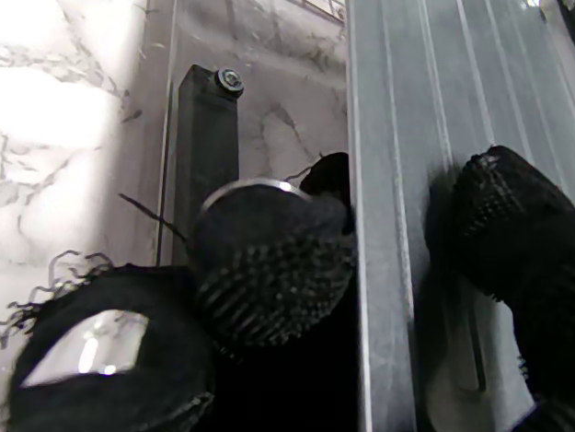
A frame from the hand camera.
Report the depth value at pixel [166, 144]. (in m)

0.205 m.

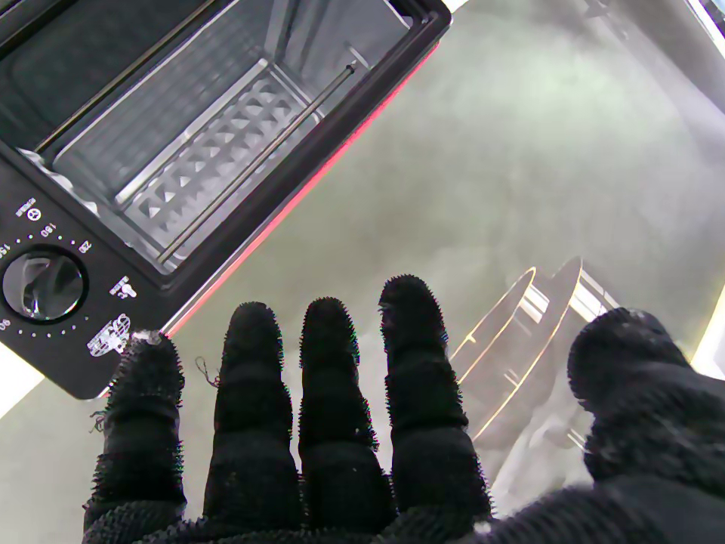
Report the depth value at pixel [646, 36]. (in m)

1.098 m.

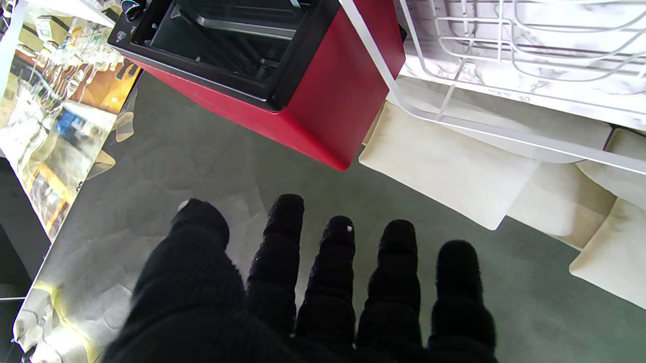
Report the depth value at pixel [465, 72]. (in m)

0.364 m.

